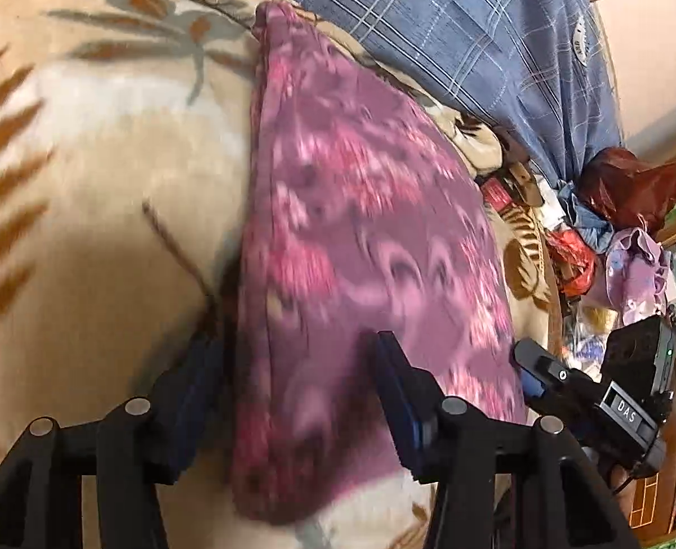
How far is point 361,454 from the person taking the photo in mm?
116

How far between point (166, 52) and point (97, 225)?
11.3cm

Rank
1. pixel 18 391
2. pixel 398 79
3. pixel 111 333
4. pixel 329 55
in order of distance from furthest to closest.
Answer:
1. pixel 398 79
2. pixel 329 55
3. pixel 111 333
4. pixel 18 391

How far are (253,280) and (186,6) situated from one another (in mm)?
217

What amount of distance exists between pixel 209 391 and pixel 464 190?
0.185 m

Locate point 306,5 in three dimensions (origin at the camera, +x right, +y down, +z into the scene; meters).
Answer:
(-0.025, -0.278, 0.280)

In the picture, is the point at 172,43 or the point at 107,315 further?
the point at 172,43

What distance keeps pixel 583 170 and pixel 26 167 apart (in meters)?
0.989

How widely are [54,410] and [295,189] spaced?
113 millimetres

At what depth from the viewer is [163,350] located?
0.103 meters

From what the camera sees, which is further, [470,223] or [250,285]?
[470,223]

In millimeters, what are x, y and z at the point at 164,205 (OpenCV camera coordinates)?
(-65, -25, 117)

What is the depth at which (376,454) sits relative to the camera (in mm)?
121

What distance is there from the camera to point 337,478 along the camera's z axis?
0.109 meters

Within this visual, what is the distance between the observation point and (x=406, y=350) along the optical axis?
13.6 cm

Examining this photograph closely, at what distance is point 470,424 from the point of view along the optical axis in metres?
0.076

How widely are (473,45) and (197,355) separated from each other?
0.483 m

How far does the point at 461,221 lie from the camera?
0.607 ft

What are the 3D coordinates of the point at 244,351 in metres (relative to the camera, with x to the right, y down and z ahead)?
(-0.028, 0.024, 0.102)

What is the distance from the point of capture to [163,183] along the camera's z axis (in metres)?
0.119

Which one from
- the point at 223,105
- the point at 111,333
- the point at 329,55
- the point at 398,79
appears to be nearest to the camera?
the point at 111,333

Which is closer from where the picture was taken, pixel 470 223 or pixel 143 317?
pixel 143 317

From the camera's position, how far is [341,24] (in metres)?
0.308
